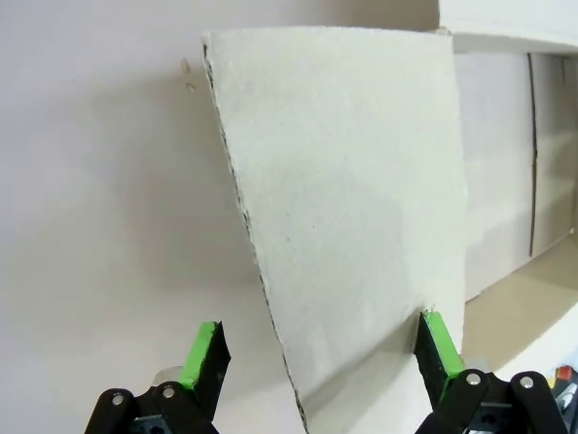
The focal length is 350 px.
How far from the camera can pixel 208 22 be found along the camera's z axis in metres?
0.194

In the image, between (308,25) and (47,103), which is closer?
(47,103)

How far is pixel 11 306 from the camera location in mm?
195

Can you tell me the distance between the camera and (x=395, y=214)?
126 mm

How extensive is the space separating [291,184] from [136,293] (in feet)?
0.564

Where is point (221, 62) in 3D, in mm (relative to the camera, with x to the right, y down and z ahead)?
(-20, -45, 96)

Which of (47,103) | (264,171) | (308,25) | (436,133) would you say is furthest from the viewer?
(308,25)

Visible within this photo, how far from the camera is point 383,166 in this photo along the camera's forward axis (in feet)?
0.392

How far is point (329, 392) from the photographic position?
0.129 meters

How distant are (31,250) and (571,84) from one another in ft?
1.908

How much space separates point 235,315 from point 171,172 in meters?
0.115

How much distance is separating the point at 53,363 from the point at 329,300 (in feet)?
0.777

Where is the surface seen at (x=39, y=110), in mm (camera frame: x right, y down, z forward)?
(-155, -66, 173)

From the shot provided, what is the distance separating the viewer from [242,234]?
0.240 metres

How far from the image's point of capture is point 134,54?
185mm

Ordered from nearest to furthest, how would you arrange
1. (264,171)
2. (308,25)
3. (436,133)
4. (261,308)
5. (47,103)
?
(264,171), (436,133), (47,103), (308,25), (261,308)

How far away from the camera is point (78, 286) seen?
0.690 feet

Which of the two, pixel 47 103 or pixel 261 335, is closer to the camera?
pixel 47 103

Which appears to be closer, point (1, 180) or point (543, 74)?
point (1, 180)

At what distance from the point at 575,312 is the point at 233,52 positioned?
0.398 meters

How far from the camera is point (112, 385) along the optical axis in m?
0.236

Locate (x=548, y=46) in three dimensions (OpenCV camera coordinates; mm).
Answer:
(198, -132, 195)

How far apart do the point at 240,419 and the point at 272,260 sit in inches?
9.88
